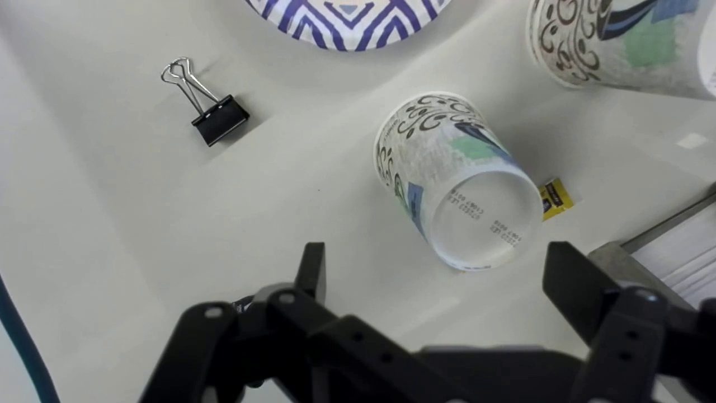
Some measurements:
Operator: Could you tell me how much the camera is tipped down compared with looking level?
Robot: 63°.
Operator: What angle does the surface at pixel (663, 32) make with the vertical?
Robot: 6°.
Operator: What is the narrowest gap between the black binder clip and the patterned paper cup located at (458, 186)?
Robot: 8.9 cm.
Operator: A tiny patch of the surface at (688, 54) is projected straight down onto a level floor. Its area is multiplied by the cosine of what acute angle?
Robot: 76°.
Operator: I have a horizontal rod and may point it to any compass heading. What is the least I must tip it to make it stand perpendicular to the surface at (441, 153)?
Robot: 5°.
